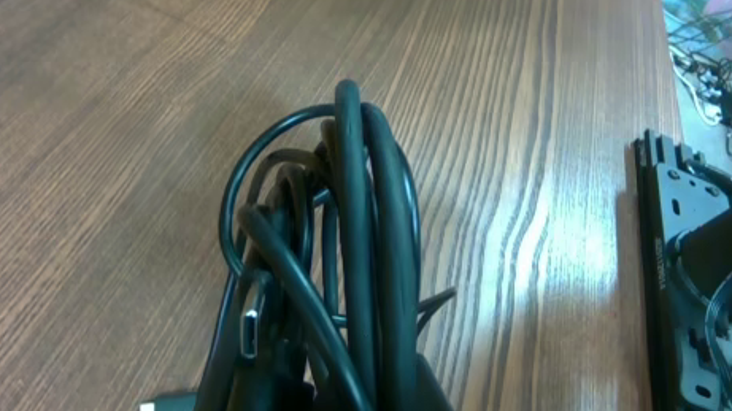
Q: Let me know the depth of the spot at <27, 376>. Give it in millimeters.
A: 244 millimeters
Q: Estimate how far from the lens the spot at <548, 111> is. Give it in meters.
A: 0.45 meters
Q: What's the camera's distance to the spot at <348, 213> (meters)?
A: 0.08 meters
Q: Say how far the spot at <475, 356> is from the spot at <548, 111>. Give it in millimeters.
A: 245 millimeters
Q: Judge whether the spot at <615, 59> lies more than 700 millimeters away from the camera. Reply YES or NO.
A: NO
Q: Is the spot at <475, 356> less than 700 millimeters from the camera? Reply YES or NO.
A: YES
